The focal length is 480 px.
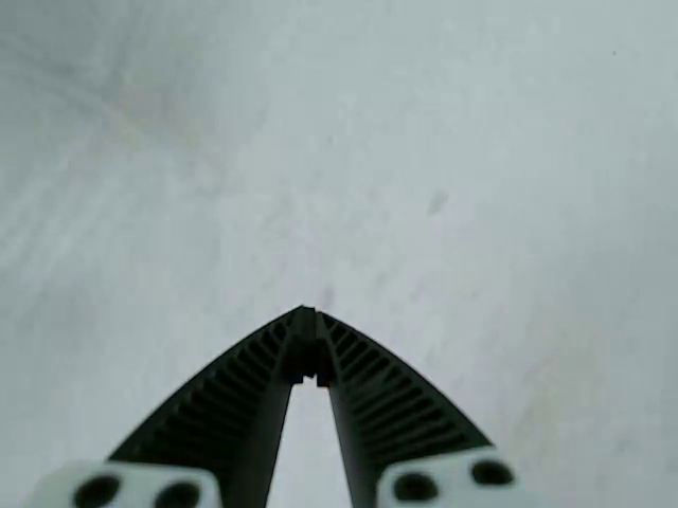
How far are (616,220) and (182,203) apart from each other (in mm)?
203

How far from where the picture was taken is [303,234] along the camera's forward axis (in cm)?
20.2

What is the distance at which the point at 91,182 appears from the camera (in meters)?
0.183

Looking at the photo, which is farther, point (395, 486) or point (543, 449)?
point (543, 449)

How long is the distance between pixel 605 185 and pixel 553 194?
0.094 feet

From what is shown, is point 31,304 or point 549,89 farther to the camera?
point 549,89

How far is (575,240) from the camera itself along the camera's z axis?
9.12 inches

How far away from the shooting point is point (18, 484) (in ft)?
0.608

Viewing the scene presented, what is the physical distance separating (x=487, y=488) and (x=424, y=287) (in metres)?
0.146

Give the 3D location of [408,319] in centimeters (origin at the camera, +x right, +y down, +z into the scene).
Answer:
(3.2, 3.0, 21.6)

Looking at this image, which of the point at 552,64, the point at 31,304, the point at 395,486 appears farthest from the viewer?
the point at 552,64

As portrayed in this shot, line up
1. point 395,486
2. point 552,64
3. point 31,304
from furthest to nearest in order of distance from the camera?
point 552,64 > point 31,304 > point 395,486

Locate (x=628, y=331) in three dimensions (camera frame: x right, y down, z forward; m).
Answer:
(0.147, 0.040, 0.243)

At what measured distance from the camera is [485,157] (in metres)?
0.217

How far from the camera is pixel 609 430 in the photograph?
0.807 feet

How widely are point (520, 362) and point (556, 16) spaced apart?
0.162 m

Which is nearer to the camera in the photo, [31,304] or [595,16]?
[31,304]

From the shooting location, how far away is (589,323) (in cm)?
23.8

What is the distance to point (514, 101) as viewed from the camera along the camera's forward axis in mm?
218

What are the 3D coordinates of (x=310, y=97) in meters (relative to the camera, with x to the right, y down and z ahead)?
(-0.011, -0.064, 0.198)

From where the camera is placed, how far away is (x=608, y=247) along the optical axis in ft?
0.775

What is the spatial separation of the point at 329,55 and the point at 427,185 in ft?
0.226

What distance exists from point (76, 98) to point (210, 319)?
98mm
